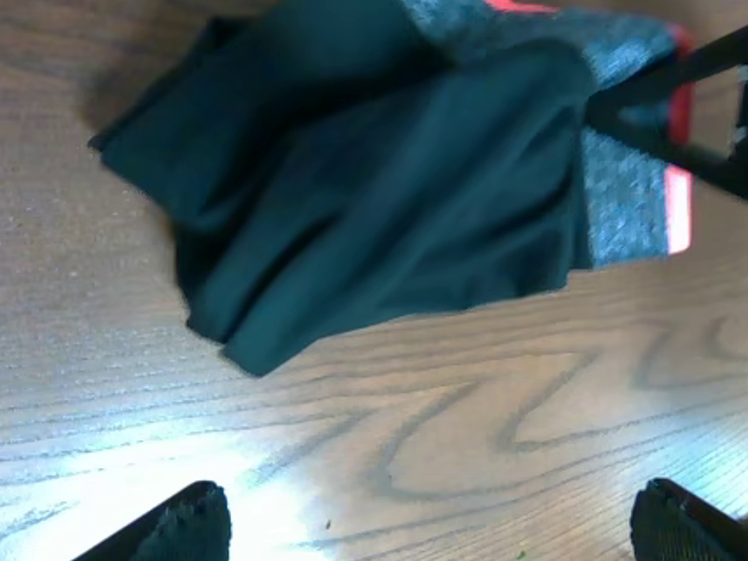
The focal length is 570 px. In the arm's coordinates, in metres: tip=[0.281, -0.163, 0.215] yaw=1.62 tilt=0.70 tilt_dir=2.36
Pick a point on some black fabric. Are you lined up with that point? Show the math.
Black fabric: at (357, 168)
Spot straight below the gripper: (196, 371)
Error right in the picture ~ 0.049 m
Error up in the picture ~ 0.092 m
Picture right, in the arm's axes = (cos(yaw), sin(yaw)) = (cos(1.62), sin(1.62)) = (-0.049, 0.999)
Picture up, in the arm's axes = (-sin(yaw), cos(yaw)) = (-0.999, -0.049)
Move = error right * picture right + error up * picture up = 0.049 * (-0.049, 0.999) + 0.092 * (-0.999, -0.049) = (-0.094, 0.044) m
Target = tip + move = (0.281, -0.163) + (-0.094, 0.044) = (0.187, -0.119) m
Length of the move = sqrt((-0.094)**2 + 0.044**2) = 0.104 m
Lined up (within 0.02 m)? 0.104 >= 0.02, so no
